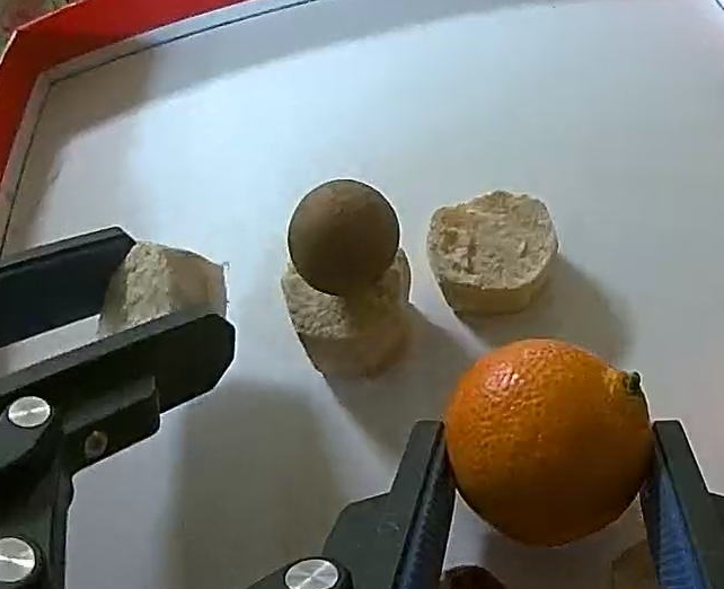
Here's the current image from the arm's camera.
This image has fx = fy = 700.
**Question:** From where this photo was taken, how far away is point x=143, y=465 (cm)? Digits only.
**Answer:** 15.8

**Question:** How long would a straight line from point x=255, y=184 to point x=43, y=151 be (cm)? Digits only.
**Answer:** 9.8

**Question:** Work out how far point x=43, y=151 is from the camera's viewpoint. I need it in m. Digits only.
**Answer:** 0.235

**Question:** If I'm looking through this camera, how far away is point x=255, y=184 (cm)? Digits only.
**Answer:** 19.7

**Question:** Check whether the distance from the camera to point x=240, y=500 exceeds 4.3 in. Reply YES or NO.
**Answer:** YES

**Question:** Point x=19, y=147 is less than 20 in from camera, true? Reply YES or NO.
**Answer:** YES

